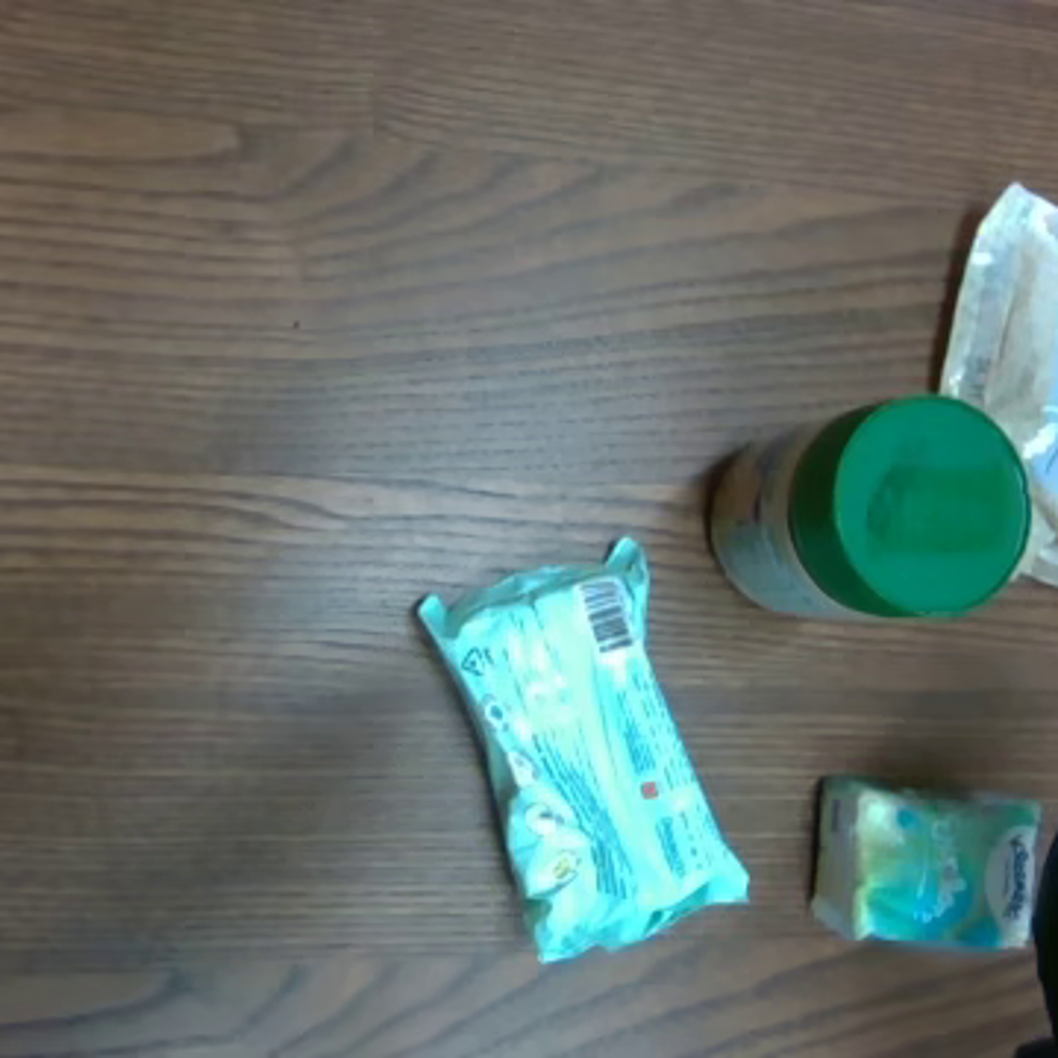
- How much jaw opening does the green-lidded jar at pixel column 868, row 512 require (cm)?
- 6.1 cm
